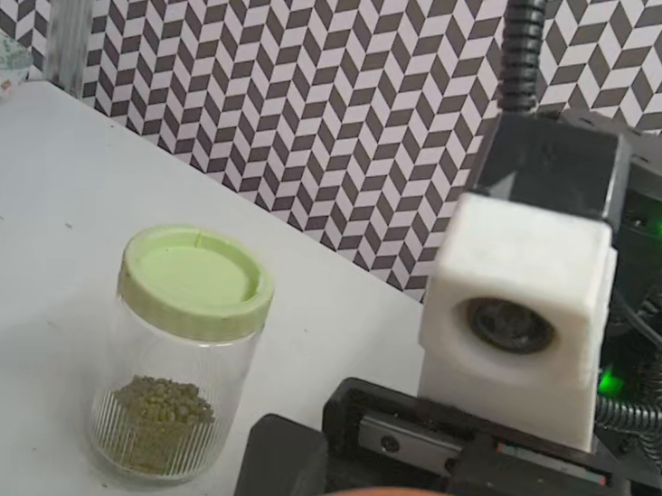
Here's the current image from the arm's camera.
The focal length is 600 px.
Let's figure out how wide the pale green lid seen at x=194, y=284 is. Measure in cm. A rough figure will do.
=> 8
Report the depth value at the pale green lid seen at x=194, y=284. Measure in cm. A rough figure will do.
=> 32
